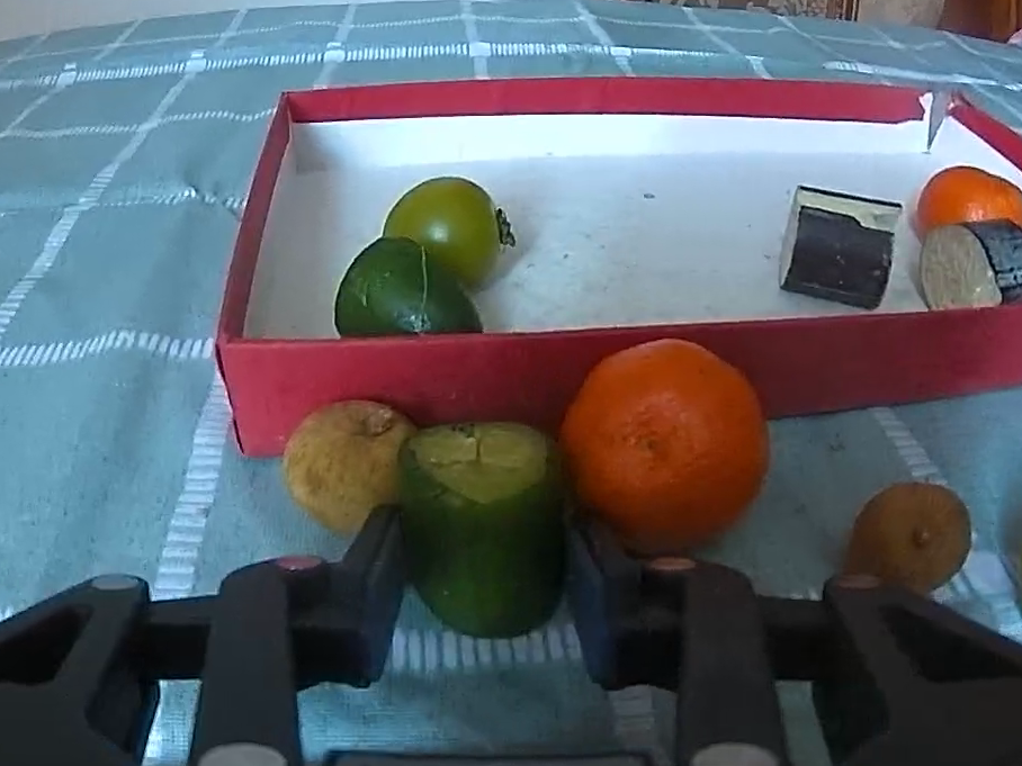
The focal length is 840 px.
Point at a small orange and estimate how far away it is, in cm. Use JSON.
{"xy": [971, 199], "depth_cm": 26.6}
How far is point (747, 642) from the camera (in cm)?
8.1
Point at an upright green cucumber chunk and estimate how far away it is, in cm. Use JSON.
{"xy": [481, 524], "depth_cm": 13.9}
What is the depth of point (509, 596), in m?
0.14
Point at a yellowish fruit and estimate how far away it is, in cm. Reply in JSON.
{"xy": [347, 463], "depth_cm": 16.4}
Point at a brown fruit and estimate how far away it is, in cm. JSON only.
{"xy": [911, 537], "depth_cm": 14.9}
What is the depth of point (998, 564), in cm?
16.3
